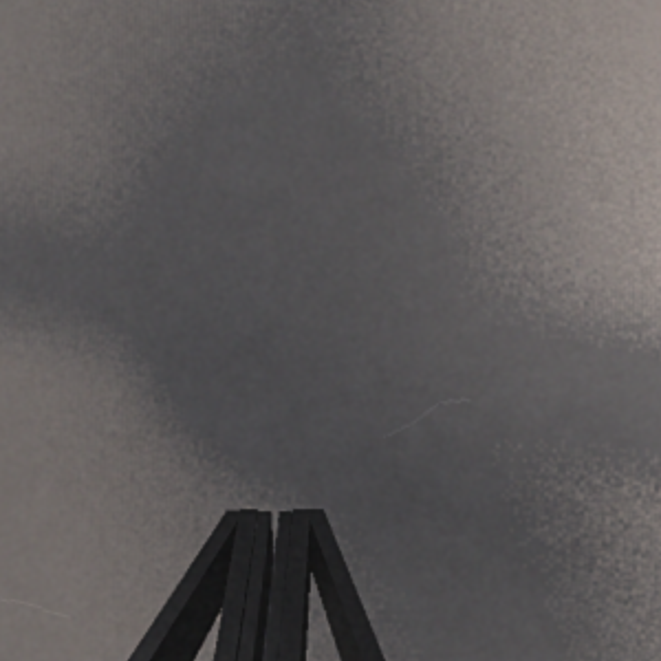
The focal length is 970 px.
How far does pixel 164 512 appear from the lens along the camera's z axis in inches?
6.25

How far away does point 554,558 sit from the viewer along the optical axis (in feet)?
0.449

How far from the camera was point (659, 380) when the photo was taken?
126mm

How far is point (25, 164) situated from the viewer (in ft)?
0.499

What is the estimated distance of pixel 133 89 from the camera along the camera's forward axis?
0.142 m

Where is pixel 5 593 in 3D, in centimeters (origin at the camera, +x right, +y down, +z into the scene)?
(-5.7, 4.7, 17.5)

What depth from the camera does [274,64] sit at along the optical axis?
13.4 centimetres

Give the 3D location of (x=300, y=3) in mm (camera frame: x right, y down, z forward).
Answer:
(-4, -44, 130)

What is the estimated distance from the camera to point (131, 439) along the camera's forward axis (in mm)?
158

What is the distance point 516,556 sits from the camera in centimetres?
13.9

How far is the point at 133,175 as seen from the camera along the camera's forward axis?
14.6 centimetres
